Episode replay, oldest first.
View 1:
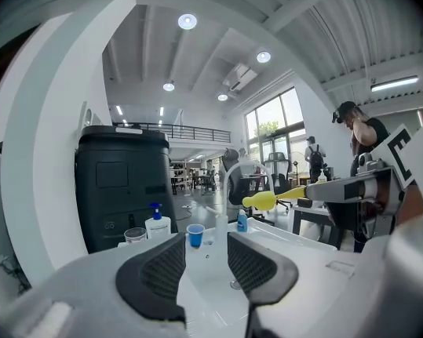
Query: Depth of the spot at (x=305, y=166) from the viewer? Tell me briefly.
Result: I'd estimate 3.7 meters.
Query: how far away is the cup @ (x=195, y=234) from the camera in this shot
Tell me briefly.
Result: 0.4 meters or so.
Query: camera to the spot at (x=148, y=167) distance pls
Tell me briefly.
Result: Roughly 0.6 meters.
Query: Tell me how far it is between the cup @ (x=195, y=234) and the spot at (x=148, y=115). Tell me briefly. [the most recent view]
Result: roughly 6.4 meters
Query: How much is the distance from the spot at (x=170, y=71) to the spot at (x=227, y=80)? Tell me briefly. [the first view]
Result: Looks like 2.5 meters.
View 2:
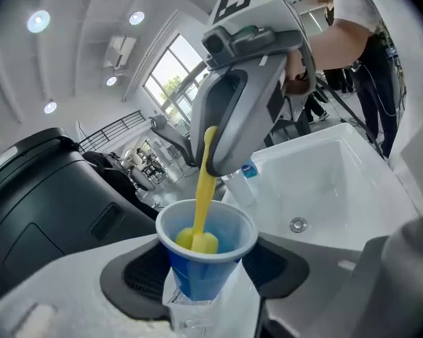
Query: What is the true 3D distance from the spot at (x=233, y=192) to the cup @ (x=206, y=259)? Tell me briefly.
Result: Estimated: 0.3 meters.
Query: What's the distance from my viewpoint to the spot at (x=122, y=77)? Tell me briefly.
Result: It's about 3.9 meters away.
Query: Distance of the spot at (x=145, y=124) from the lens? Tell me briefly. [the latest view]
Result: Depth: 5.3 meters.
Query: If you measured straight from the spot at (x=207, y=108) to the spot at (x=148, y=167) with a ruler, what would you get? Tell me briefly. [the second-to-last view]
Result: 6.5 meters
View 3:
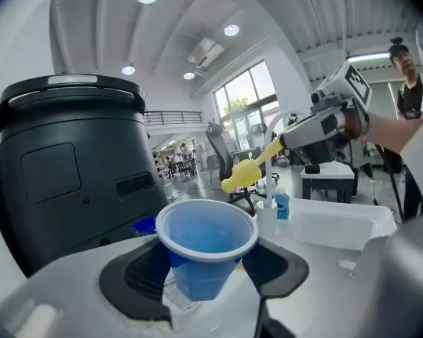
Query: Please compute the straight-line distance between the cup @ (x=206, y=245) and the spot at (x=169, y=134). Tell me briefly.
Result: roughly 6.1 meters
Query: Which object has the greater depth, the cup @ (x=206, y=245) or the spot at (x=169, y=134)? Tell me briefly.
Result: The spot at (x=169, y=134) is the farther one.
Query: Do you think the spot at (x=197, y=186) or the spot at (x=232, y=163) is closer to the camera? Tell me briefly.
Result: the spot at (x=232, y=163)
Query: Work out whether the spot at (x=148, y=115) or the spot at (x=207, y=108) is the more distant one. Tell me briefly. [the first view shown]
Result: the spot at (x=207, y=108)
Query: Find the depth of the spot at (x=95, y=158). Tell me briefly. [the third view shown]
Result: About 0.2 meters.
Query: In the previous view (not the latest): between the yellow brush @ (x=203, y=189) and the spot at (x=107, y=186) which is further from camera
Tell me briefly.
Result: The spot at (x=107, y=186) is the farther one.
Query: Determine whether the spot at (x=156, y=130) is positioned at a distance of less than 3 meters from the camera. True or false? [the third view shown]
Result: false
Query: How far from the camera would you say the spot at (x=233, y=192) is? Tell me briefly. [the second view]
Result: Roughly 0.3 meters from the viewpoint.
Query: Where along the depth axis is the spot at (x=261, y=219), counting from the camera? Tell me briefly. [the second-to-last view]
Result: The spot at (x=261, y=219) sits about 0.3 meters away.
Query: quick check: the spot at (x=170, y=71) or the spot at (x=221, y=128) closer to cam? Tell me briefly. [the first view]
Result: The spot at (x=170, y=71) is nearer the lens.
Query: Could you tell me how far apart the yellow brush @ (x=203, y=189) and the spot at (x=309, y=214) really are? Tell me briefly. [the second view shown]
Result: That's roughly 0.4 meters.
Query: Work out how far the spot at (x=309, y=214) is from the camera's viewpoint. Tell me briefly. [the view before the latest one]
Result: Depth: 0.3 meters.
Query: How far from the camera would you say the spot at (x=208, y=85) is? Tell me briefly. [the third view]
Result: Around 5.3 meters.
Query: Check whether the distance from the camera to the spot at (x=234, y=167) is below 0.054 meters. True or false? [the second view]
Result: false
